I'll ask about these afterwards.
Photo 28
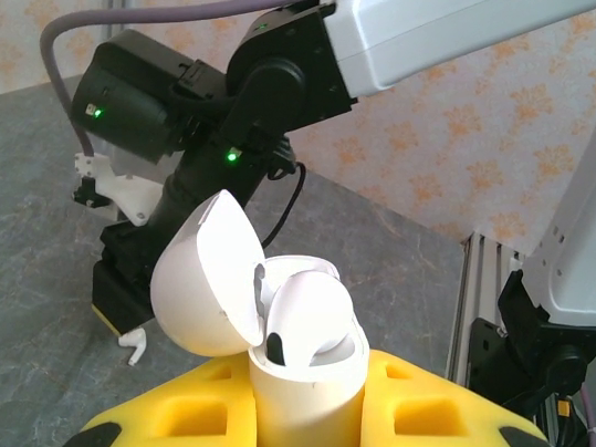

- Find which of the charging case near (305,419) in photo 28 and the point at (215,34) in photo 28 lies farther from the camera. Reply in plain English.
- In terms of distance to the camera, between the charging case near (305,419) in photo 28 and the point at (215,34) in photo 28 the larger belongs to the point at (215,34) in photo 28.
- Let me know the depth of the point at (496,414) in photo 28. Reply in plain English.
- The distance from the camera to the point at (496,414) in photo 28 is 64 mm.
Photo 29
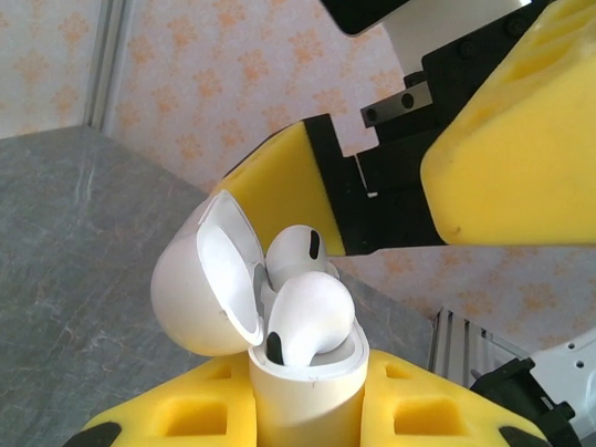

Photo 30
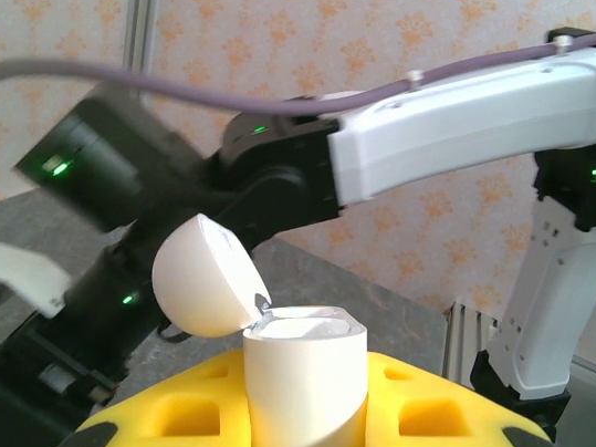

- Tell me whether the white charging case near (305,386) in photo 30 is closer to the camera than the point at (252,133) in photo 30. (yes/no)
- yes
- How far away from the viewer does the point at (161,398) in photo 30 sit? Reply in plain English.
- The point at (161,398) in photo 30 lies at roughly 70 mm from the camera.
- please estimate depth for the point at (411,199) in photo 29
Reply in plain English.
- The point at (411,199) in photo 29 is at a depth of 171 mm.
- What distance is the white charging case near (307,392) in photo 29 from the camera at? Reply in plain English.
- The white charging case near (307,392) in photo 29 sits 68 mm from the camera.
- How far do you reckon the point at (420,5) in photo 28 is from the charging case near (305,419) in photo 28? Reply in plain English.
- In the real scene, the point at (420,5) in photo 28 and the charging case near (305,419) in photo 28 are separated by 217 mm, point to point.
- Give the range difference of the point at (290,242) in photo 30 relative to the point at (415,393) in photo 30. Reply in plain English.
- The point at (290,242) in photo 30 is more remote from the camera than the point at (415,393) in photo 30 by 790 mm.
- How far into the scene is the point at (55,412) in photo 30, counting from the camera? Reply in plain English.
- The range from the camera to the point at (55,412) in photo 30 is 243 mm.
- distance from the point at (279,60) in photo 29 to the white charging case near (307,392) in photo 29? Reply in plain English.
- A straight line from the point at (279,60) in photo 29 to the white charging case near (307,392) in photo 29 would be 679 mm long.
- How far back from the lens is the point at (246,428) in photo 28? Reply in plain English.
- The range from the camera to the point at (246,428) in photo 28 is 61 mm.
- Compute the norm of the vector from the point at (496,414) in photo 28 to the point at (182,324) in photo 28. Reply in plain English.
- The direct distance between the point at (496,414) in photo 28 and the point at (182,324) in photo 28 works out to 50 mm.
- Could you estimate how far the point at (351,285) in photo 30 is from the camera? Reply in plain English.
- From the lens, the point at (351,285) in photo 30 is about 739 mm away.
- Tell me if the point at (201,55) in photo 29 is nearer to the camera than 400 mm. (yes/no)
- no
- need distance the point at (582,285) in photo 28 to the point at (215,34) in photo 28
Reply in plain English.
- The Euclidean distance from the point at (582,285) in photo 28 to the point at (215,34) in photo 28 measures 652 mm.
